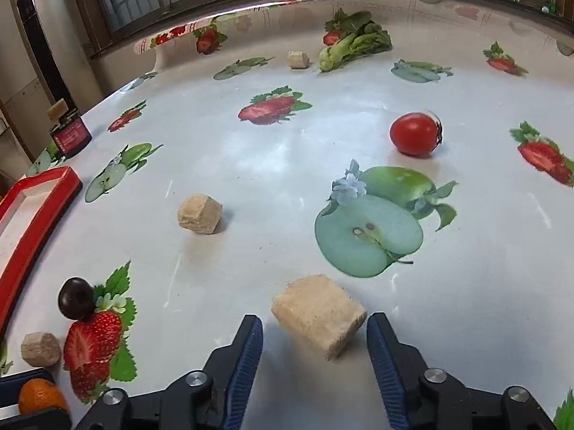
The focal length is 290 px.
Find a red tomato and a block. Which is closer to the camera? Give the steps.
Red tomato: at (416, 134), depth ≈ 17.9 cm
Block: at (318, 322), depth ≈ 10.8 cm
Compare the depths: 10.8 < 17.9
Closer to the camera: block
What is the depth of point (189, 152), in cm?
23.8
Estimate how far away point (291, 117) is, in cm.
24.7
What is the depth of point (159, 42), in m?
0.39
